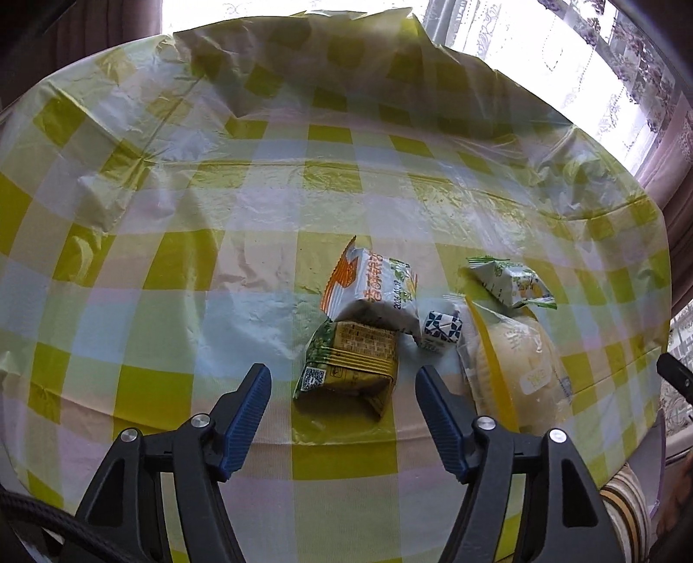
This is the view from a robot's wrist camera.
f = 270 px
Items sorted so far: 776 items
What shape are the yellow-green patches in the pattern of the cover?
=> They are roughly square or rectangular.
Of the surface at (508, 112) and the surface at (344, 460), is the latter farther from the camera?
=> No
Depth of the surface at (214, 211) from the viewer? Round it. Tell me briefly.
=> I'd say 8 inches.
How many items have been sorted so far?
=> So far, 776 items have been sorted.
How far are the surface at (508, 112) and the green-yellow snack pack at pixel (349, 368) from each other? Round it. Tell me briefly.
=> roughly 22 inches
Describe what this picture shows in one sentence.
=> Several packaged snacks lie on a shiny yellow-green and white checked cover, with black gripper fingers in the foreground and lace-curtained windows behind.
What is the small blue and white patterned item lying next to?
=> It is next to the clear packet with a yellow stripe.
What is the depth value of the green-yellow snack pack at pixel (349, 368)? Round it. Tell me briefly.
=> Around 5 inches.
